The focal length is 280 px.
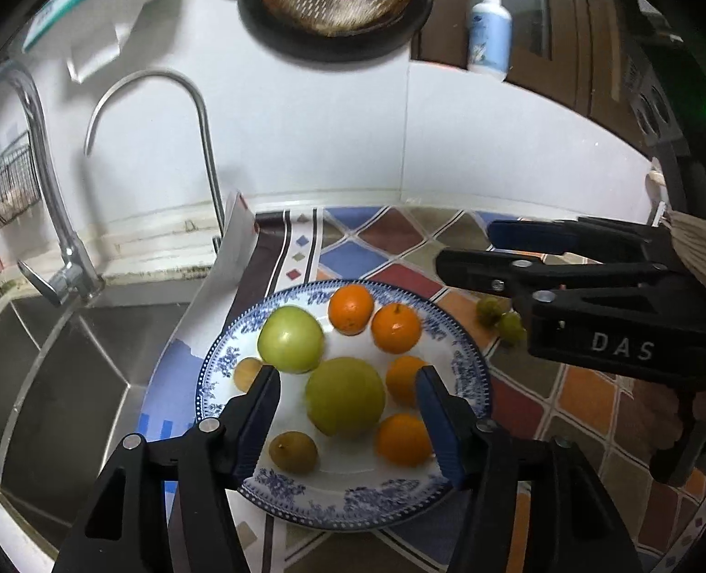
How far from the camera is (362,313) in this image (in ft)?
0.730

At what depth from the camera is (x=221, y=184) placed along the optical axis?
1.129 ft

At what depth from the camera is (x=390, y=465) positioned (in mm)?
146

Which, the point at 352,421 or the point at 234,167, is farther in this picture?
the point at 234,167

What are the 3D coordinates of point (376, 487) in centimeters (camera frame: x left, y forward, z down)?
(-1.4, 13.3, 11.6)

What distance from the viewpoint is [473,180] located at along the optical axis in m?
0.374

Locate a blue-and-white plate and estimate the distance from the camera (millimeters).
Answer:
[470,367], 200 millimeters

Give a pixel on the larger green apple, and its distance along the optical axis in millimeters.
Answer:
(345, 397), 144 millimeters

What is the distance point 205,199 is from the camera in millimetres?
351

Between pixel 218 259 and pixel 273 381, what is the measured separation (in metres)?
0.187

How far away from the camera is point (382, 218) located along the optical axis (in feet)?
1.202

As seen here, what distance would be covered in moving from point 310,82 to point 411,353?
32.5 centimetres

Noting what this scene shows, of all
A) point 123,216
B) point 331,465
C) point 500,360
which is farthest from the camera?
point 123,216

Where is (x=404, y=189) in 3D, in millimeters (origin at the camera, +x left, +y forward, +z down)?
(-72, 378, -137)

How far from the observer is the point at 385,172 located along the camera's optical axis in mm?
361

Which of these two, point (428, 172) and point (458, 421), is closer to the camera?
point (458, 421)

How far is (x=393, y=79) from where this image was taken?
28.1 centimetres

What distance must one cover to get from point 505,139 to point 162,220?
1.729 feet

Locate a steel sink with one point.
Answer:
(53, 367)

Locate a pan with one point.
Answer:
(332,19)

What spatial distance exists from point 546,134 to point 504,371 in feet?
1.248

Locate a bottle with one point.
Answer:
(490, 30)
